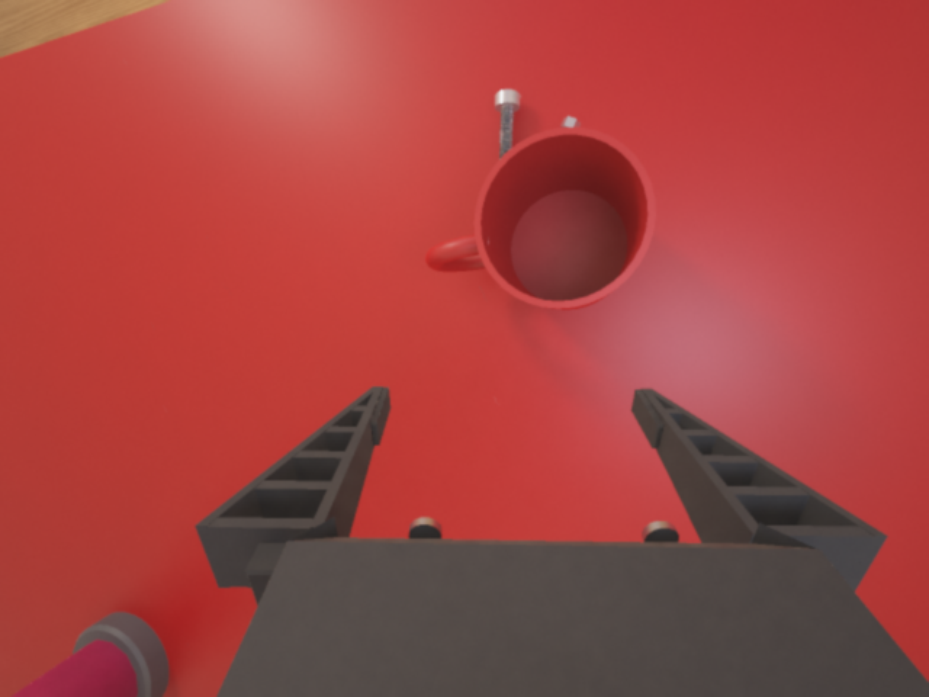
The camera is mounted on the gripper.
- Between the mug and the point at <172, 5>, which lies closer to the gripper fingers?
= mug
- Which way should the end effector shift to line up with the point at <864, 128>, left or right?
= right
- In your own frame, how far and which ways do you need to move to touch the point at <122, 201>, in meters? Use signs: + is right and up and forward.
= (-0.30, 0.01, 0.27)
- What's the vertical misalignment between the gripper heading and the bolt at <507, 112>, seen in the wrist cam, in meters? Use signs: + is up.
= 0.08
- distance camera the bolt at <507, 112>
(Unit: meters)
= 0.27
